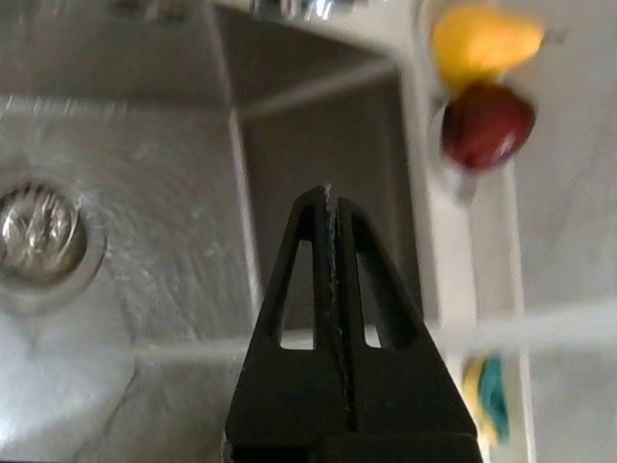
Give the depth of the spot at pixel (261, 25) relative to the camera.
0.314m.
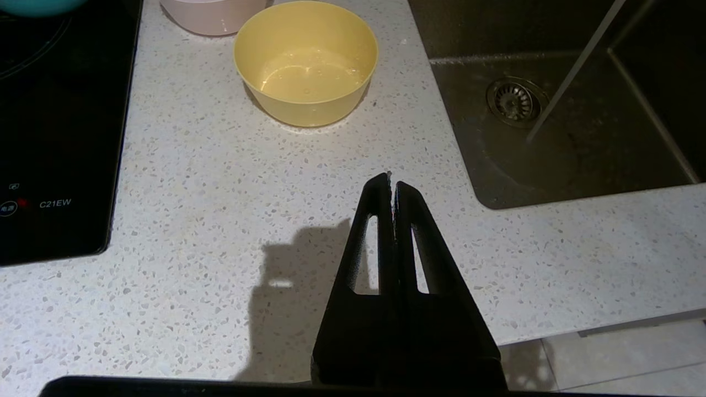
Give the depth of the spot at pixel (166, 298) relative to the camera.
0.249m.
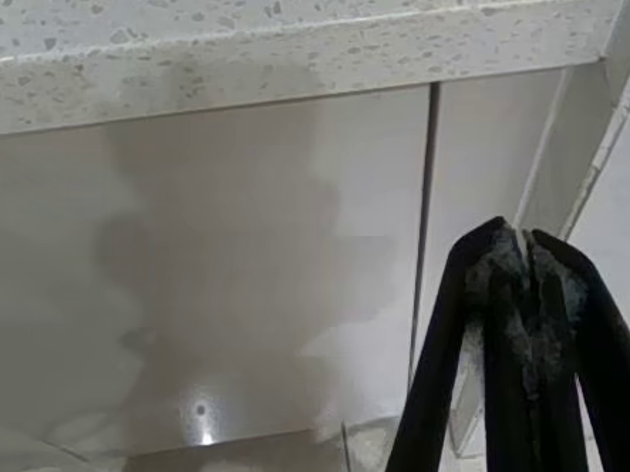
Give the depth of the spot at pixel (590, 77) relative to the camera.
0.320m.
